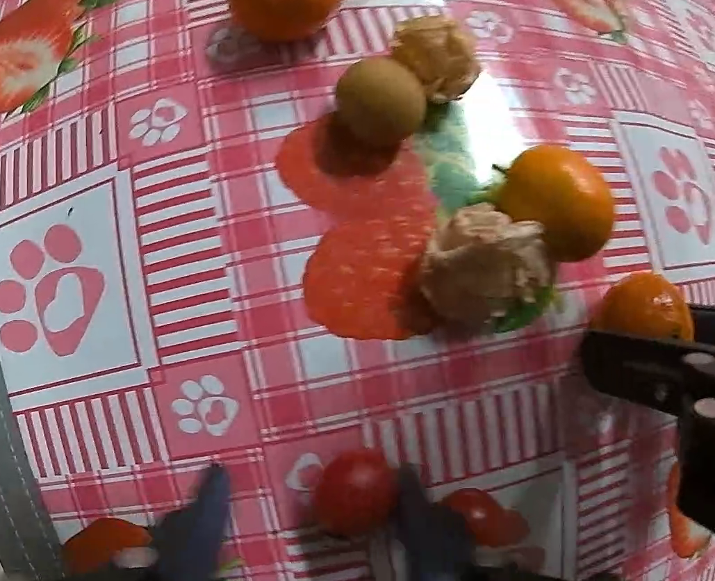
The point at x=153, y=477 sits 111 mm from the camera.
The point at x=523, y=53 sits 146 mm from the camera.
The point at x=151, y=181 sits 122 mm from the camera.
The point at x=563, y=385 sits 130 mm from the camera.
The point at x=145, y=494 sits 110 mm from the camera.
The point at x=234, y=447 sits 115 mm from the camera.
